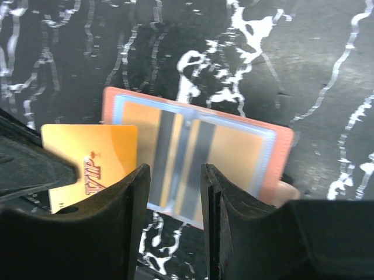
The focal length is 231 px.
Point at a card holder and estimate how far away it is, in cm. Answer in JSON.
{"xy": [279, 144], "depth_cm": 16.7}
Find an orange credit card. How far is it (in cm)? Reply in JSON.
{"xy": [87, 166], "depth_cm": 14.4}
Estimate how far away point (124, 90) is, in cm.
19.9
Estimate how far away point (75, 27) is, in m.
0.206
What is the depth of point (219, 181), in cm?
11.0
